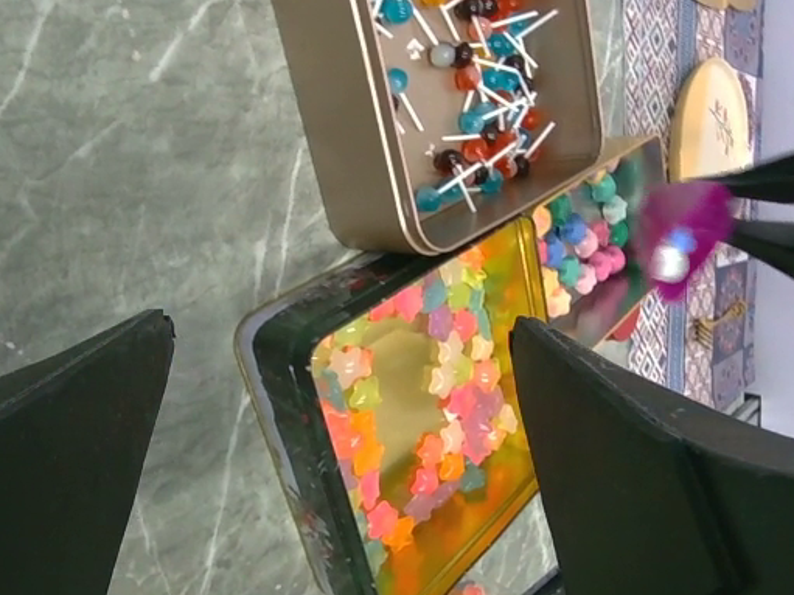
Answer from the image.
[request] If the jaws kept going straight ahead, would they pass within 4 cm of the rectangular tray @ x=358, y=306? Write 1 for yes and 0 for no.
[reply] 0
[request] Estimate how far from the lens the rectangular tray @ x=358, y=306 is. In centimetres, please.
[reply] 26.0
